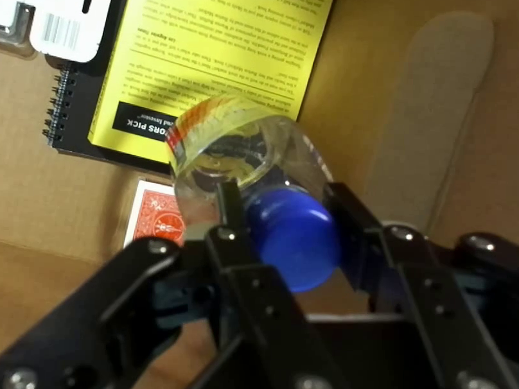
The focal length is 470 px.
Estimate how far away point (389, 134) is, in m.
0.201
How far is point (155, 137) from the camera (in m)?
0.330
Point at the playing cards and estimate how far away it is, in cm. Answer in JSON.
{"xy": [159, 215], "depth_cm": 36.5}
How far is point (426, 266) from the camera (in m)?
0.104
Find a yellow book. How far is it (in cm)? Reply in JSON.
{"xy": [224, 23], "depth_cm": 32.6}
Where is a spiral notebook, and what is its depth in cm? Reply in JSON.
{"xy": [78, 112], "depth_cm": 34.4}
